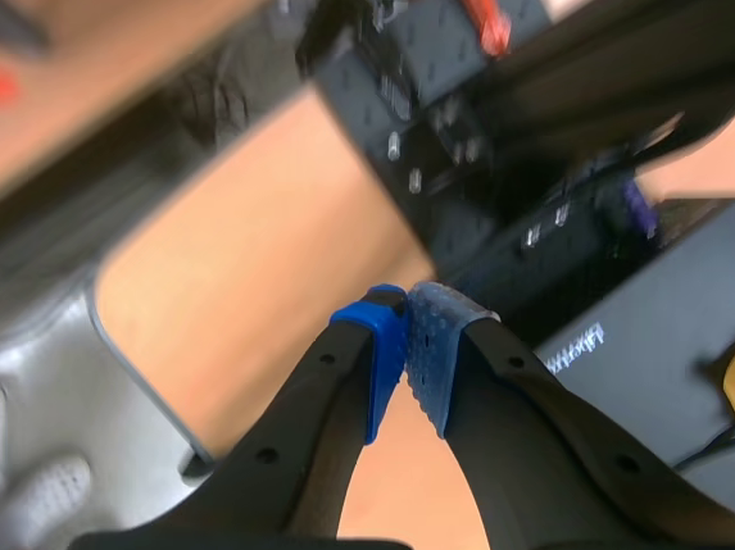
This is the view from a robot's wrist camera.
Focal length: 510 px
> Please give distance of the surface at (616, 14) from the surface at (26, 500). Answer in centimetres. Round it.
130
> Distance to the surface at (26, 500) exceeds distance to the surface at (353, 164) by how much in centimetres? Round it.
64
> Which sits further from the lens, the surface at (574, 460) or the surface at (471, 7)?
surface at (471, 7)
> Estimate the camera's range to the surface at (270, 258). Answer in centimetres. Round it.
39
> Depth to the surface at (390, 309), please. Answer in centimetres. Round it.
11
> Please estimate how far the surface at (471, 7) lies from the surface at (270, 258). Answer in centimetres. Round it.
25
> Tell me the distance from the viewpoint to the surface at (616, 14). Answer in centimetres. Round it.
26
